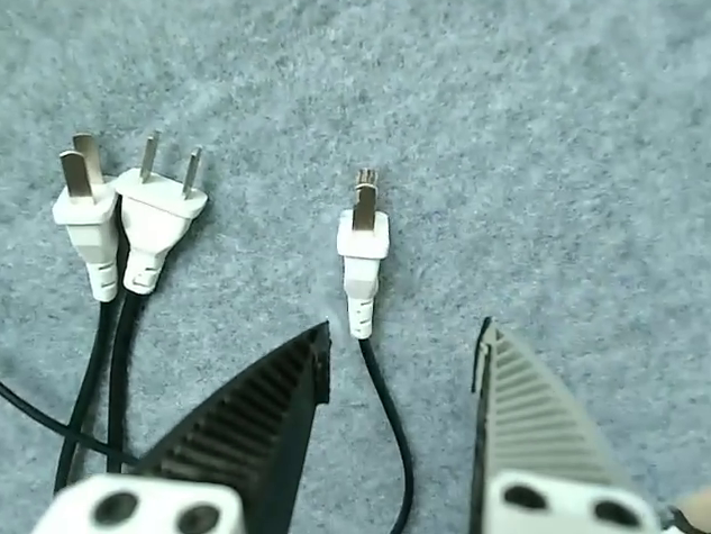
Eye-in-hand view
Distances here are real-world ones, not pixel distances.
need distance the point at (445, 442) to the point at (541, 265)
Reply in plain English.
Straight-line distance, the point at (445, 442) to the point at (541, 265): 7.5 centimetres.
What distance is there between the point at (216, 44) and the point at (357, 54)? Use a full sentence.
The straight-line distance between the point at (216, 44) and the point at (357, 54) is 3.9 centimetres.
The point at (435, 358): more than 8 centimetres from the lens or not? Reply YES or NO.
YES.
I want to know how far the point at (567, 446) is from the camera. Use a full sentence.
Seen from the camera, the point at (567, 446) lies at a depth of 8.5 centimetres.
